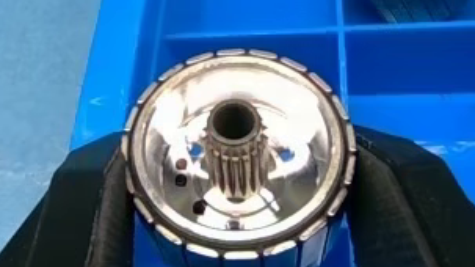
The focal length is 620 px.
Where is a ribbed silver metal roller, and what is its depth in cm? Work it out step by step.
Pixel: (240, 145)
Edges: (129, 187), (354, 155)
Size in pixels = √((354 − 129)² + (187 − 155)²) = 227 px
True size ≈ 3.4 cm
Distance from the camera = focal length × true size ÷ size in pixels = 620 × 3.4 ÷ 227 = 9.3 cm
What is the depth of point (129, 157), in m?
0.099
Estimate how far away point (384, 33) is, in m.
0.177
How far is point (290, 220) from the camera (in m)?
0.088
